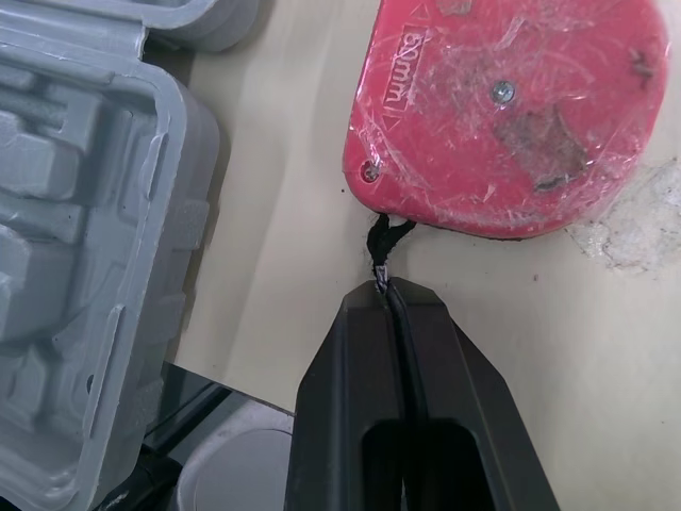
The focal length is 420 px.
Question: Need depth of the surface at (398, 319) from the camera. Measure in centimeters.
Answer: about 8.0 centimeters

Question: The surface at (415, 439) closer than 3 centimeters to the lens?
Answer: no

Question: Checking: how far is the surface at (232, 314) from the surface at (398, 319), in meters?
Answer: about 0.056 meters

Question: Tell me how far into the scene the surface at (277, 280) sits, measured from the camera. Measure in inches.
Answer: about 4.4 inches

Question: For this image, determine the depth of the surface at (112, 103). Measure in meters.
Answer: about 0.113 meters

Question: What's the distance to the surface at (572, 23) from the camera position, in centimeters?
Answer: about 7.5 centimeters

